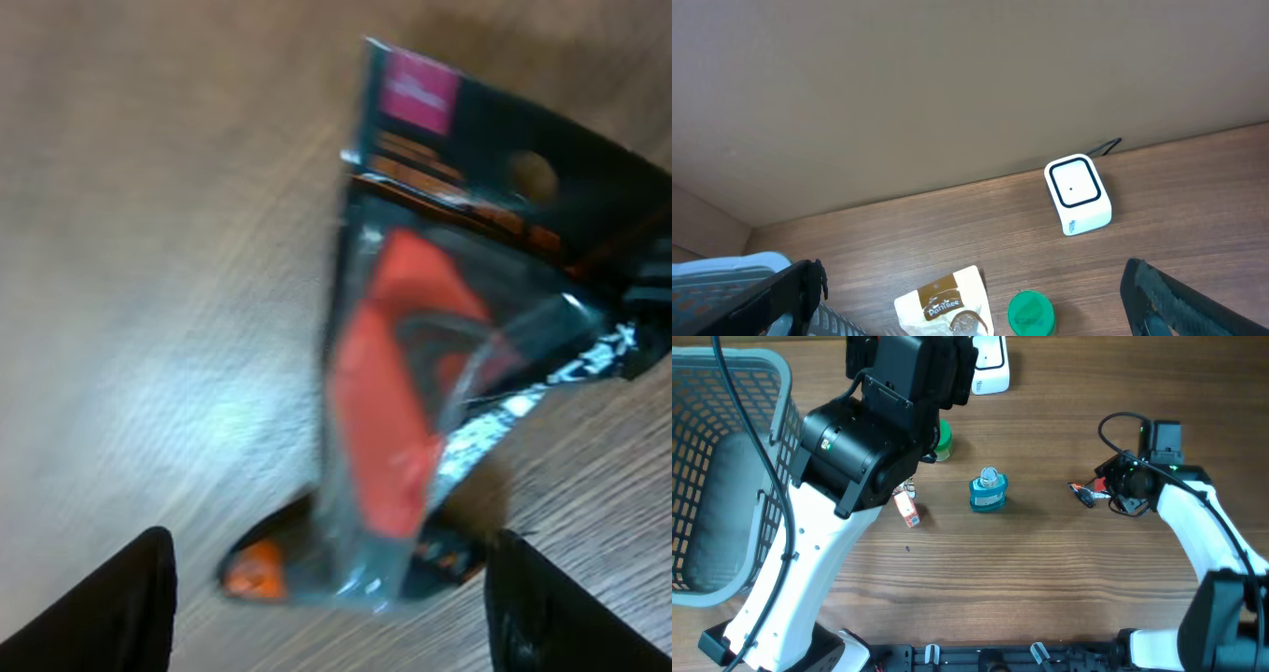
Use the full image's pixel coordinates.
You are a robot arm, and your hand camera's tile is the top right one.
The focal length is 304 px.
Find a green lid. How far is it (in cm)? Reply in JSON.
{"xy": [1031, 312], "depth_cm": 42.5}
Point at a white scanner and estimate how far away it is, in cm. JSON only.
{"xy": [1077, 194], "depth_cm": 52.9}
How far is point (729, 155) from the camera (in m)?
0.598
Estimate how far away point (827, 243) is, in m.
0.708
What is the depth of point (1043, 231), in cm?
58.3
